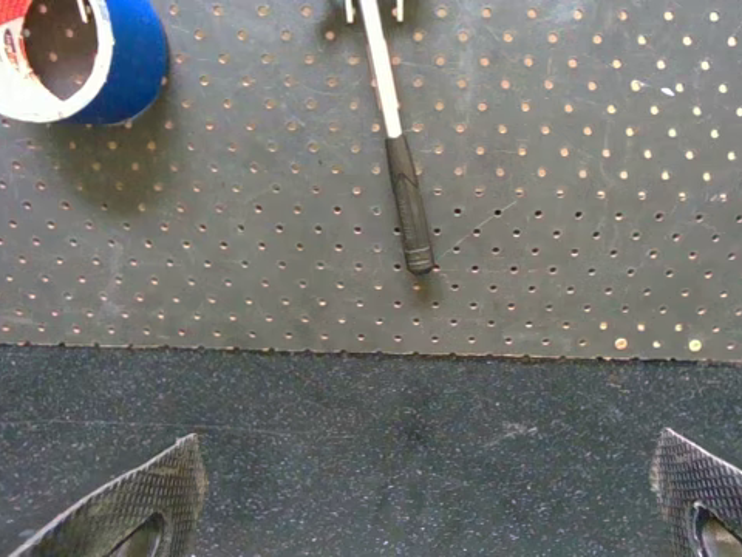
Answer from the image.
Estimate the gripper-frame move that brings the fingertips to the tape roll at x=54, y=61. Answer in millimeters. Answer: left by 224 mm; up by 49 mm; forward by 244 mm
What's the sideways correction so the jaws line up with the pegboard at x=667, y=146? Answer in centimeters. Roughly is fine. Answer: right by 13 cm
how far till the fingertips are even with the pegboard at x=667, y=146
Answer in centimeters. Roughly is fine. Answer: 23 cm
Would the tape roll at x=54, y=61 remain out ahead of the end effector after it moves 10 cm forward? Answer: yep
